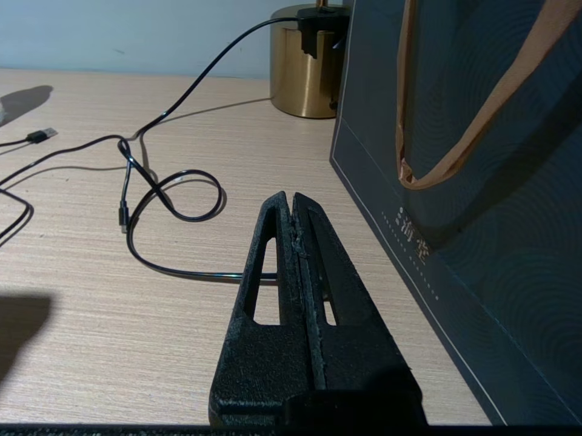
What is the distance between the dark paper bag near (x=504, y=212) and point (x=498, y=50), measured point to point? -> About 7.2 centimetres.
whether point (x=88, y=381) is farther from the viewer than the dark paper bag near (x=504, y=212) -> Yep.
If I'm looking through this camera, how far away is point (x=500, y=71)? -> About 17.8 centimetres.
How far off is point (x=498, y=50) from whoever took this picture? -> About 17.6 centimetres.
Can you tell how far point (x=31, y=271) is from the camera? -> About 28.4 centimetres.
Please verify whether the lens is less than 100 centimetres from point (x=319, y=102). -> Yep.
